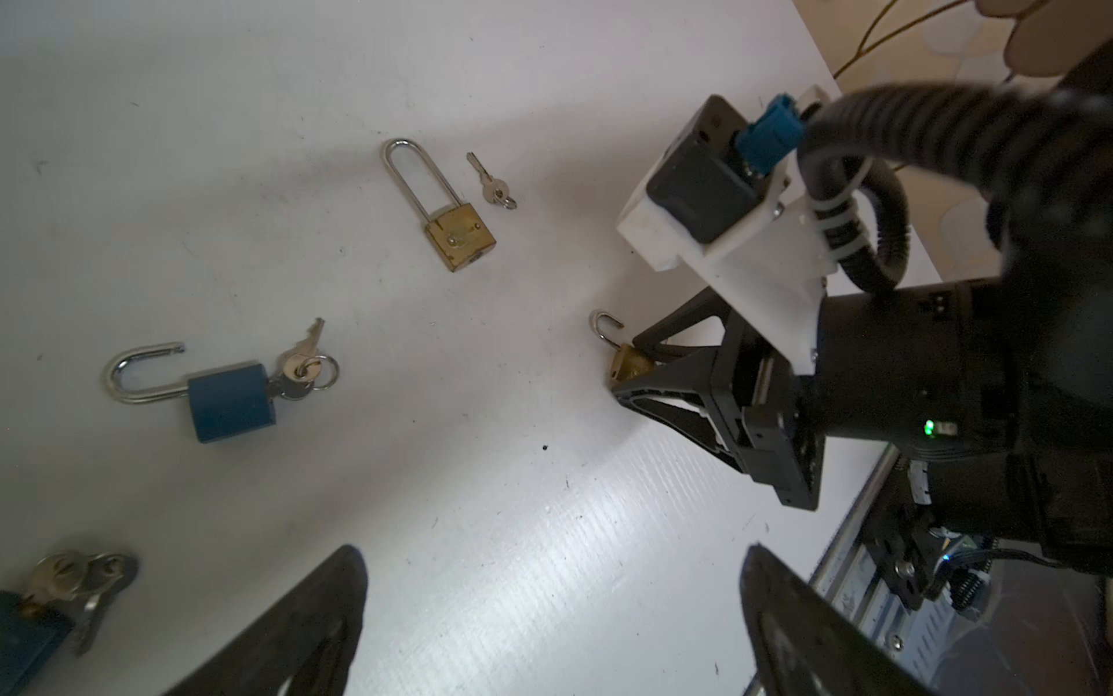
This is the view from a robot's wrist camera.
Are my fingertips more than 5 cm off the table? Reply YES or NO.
YES
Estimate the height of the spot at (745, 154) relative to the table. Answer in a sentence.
Its height is 13.4 cm.
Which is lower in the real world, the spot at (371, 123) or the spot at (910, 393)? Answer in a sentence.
The spot at (371, 123) is lower.
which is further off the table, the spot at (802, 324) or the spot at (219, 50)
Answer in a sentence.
It's the spot at (802, 324).
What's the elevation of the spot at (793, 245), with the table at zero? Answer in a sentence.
It's 12.8 cm up.
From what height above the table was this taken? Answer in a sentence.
It's 20.4 cm up.
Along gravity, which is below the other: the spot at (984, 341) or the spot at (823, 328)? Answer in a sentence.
It's the spot at (823, 328).
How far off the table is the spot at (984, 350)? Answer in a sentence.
Its height is 15.1 cm.
